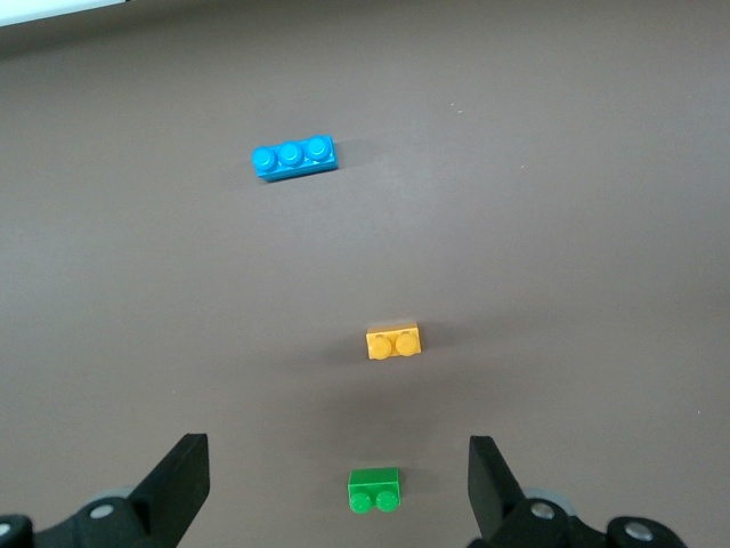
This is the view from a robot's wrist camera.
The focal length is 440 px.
Toward the block at (292, 159), the small orange-yellow plastic two-stud brick at (389, 341) must move in the image in this vertical direction: up.
Direction to move the gripper sideways, toward the small orange-yellow plastic two-stud brick at (389, 341): right.
The sideways direction that takes the gripper toward the block at (292, 159) is left.
